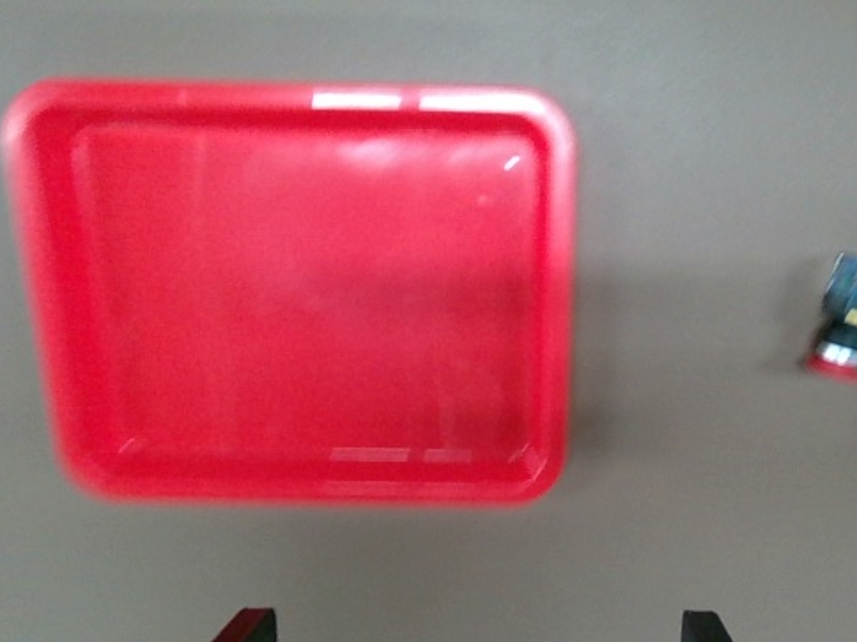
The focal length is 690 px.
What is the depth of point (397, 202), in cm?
43.6
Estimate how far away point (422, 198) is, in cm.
43.6
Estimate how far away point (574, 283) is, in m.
0.453
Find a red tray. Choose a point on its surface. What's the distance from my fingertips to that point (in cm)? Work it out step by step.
Where the fingertips would meet: at (481, 625), depth ≈ 16.4 cm
Red tray: at (300, 287), depth ≈ 44.9 cm
Ahead = object depth - fingertip depth = 44.9 - 16.4 = 28.5 cm
Right of the fingertips ≈ -13.6 cm
Down from the fingertips ≈ -11.4 cm
Total distance = sqrt(ahead^2 + right^2 + down^2) = sqrt(28.5^2 + (-13.6)^2 + (-11.4)^2) = 33.6 cm
